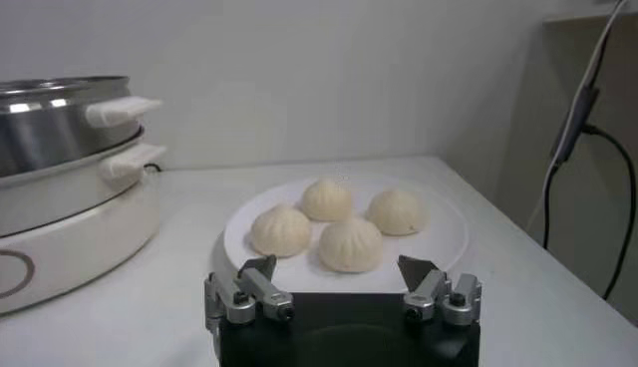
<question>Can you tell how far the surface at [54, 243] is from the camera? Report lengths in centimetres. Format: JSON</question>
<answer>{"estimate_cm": 33.8}</answer>
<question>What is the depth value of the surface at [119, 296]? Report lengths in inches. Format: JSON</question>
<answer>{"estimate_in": 14.3}</answer>
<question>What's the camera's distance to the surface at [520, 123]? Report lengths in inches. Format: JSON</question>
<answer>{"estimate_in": 30.2}</answer>
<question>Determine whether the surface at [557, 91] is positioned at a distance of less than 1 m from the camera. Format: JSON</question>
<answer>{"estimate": true}</answer>
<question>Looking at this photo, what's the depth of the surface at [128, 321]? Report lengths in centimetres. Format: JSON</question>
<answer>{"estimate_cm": 33.3}</answer>
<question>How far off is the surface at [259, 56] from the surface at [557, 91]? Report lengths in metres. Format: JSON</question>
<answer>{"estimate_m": 0.674}</answer>
